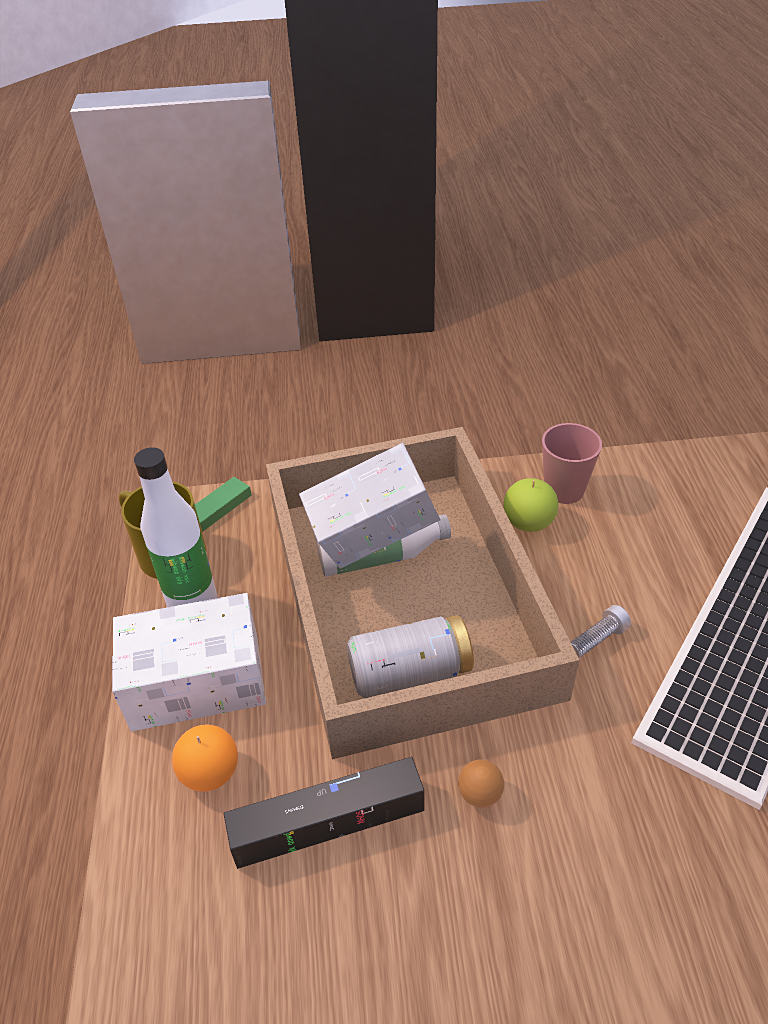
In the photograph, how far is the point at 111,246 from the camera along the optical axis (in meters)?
2.19

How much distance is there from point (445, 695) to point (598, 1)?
498.2cm

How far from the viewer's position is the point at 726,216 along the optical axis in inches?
116.14

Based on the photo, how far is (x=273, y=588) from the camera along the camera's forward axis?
104.2cm

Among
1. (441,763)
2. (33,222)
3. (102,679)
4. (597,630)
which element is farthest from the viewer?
(33,222)

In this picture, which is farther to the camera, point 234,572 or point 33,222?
point 33,222

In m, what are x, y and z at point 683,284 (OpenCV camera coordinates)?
(0.922, -0.700, 2.655)

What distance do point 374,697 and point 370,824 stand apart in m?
0.12

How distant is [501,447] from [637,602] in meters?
1.17

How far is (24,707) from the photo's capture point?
1.66m

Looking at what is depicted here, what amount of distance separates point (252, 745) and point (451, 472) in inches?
18.02

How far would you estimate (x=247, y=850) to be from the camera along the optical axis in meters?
0.78

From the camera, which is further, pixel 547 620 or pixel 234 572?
pixel 234 572

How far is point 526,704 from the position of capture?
2.957 ft

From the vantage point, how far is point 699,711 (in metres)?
0.89

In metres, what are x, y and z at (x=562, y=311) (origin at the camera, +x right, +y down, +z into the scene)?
(0.532, -0.598, 2.571)

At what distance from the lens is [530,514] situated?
3.451 feet
